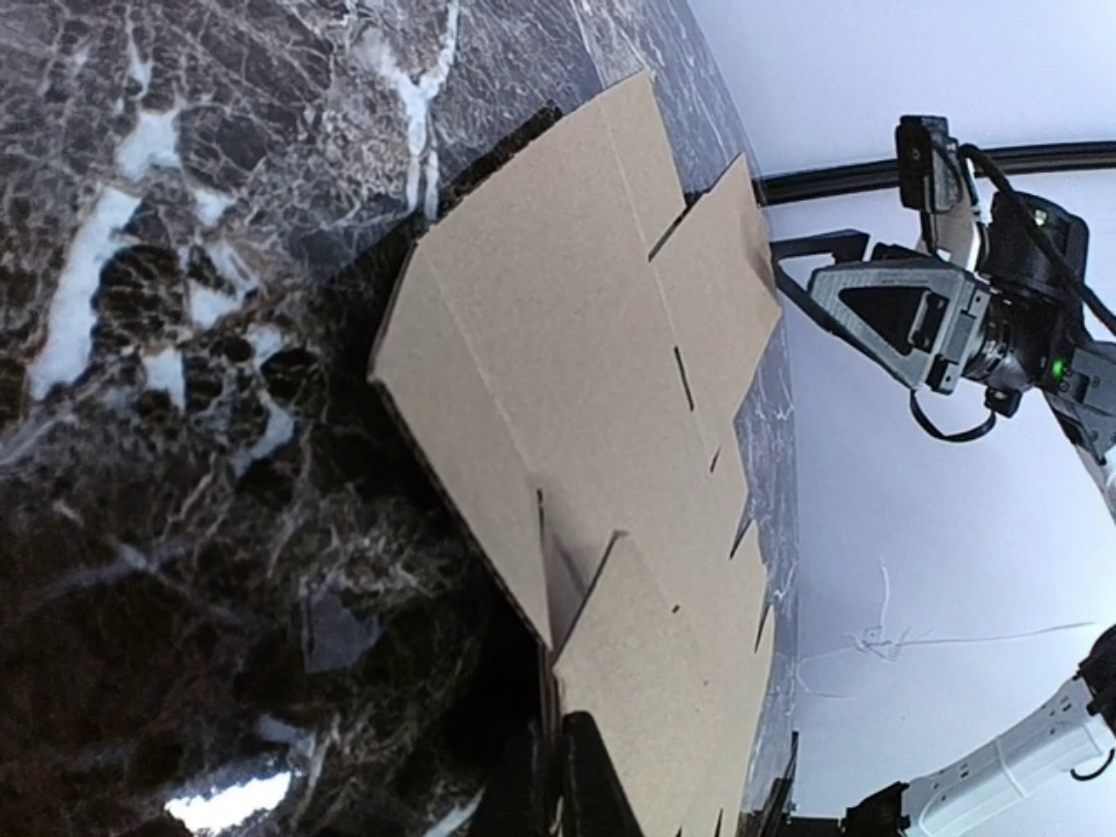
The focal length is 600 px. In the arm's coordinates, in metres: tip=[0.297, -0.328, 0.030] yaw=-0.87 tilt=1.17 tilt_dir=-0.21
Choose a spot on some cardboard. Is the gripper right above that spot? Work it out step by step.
Cardboard: at (571, 344)
Going straight down, the gripper lands at: (461, 720)
Error right in the picture ≈ 0.031 m
Error up in the picture ≈ 0.079 m
Picture right, in the arm's axes = (cos(yaw), sin(yaw)) = (cos(-0.87), sin(-0.87)) = (0.645, -0.764)
Picture up, in the arm's axes = (-sin(yaw), cos(yaw)) = (0.764, 0.645)
Move = error right · picture right + error up · picture up = 0.031 · (0.645, -0.764) + 0.079 · (0.764, 0.645) = (0.080, 0.027) m
Goal = tip + move = (0.297, -0.328) + (0.080, 0.027) = (0.377, -0.301) m
Distance to move = √(0.080² + 0.027²) = 0.084 m
Lined up (within 0.02 m)? 0.084 ≥ 0.02, so no
